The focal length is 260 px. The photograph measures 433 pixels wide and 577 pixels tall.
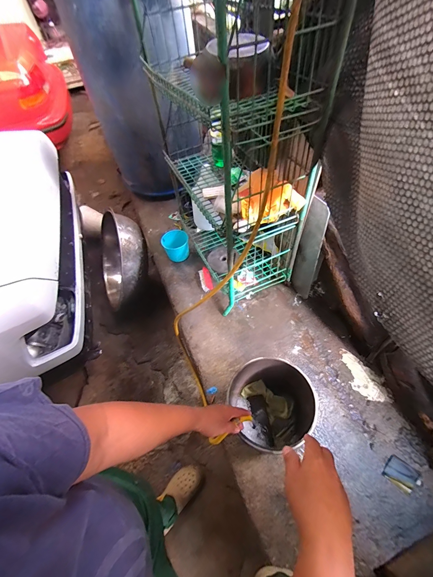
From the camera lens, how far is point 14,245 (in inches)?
54.82

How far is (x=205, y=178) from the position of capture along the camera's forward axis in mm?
1040

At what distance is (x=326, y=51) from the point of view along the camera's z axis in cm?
57.6

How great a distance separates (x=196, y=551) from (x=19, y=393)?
1.246 m

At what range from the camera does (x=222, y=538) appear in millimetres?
1087

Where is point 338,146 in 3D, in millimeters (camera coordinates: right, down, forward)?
(298, -346, 641)

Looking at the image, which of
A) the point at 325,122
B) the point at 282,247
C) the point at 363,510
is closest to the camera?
the point at 325,122

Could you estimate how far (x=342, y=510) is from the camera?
1.040 ft

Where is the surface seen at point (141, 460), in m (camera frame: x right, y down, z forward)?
(-0.371, 0.850, 1.294)

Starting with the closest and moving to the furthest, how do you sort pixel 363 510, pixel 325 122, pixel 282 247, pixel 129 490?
pixel 129 490 → pixel 325 122 → pixel 363 510 → pixel 282 247

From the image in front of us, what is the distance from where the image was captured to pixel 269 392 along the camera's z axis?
82.7cm

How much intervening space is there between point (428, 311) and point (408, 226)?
5.43 inches

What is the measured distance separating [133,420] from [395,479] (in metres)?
0.786

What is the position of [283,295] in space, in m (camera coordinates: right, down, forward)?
(0.291, 0.033, 1.144)

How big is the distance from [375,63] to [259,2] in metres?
0.458

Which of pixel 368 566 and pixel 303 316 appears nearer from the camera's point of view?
pixel 368 566

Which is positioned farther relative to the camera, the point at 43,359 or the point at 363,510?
the point at 43,359

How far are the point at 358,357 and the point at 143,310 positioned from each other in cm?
126.3

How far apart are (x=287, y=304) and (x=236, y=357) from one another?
1.039 ft

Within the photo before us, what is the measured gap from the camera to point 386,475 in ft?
2.458

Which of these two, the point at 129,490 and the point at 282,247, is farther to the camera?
the point at 282,247

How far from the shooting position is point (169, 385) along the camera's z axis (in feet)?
4.912

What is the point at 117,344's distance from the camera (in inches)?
66.63
